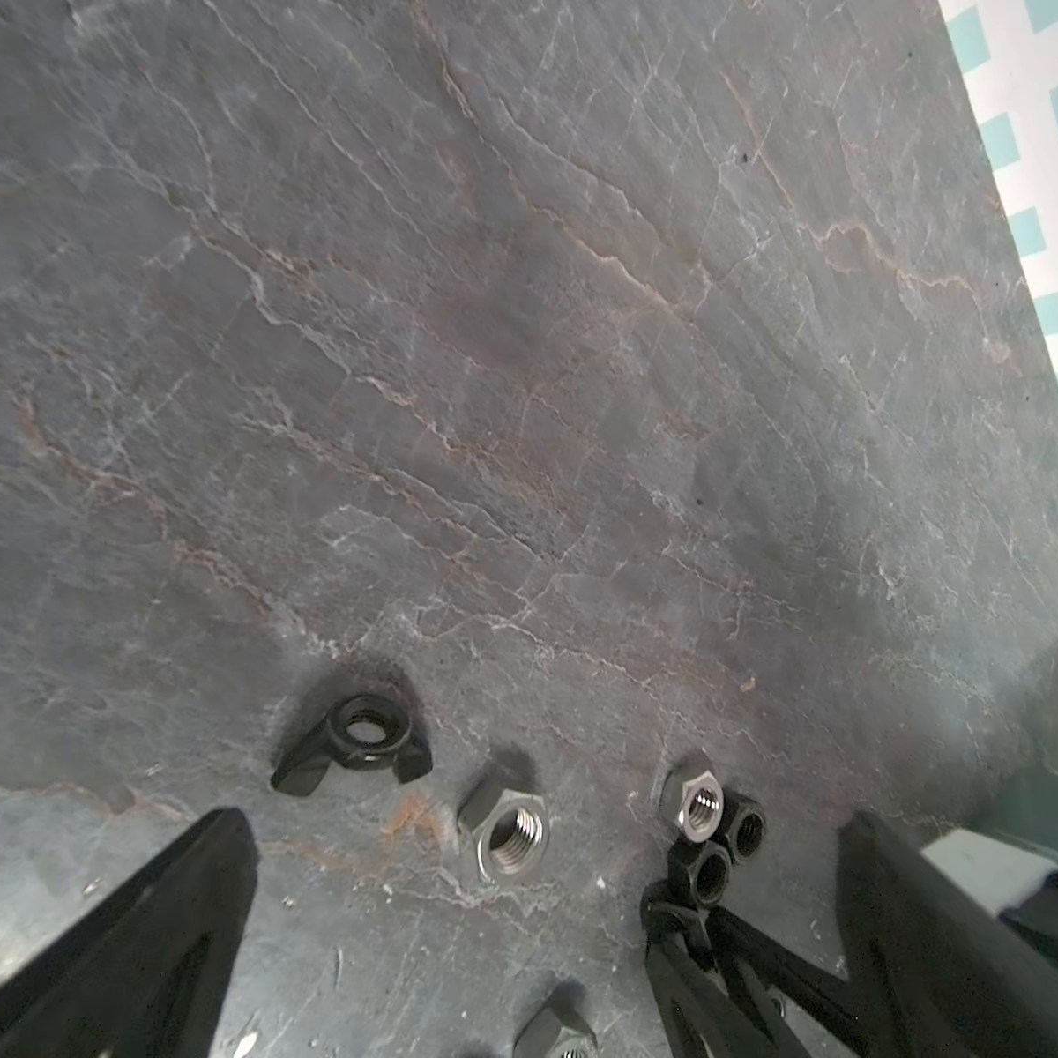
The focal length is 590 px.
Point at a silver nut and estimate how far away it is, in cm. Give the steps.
Position in the image: (694, 802)
Edges: (670, 772), (719, 821)
Size in pixels = sqrt((719 - 670)^2 + (821 - 772)^2) = 69 px
Actual size: about 2.6 cm
Distance from the camera = focal length * actual size / size in pixels = 590 * 2.6 / 69 = 22.2 cm
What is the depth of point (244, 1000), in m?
0.140
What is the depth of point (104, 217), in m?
0.127
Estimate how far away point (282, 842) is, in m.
0.145
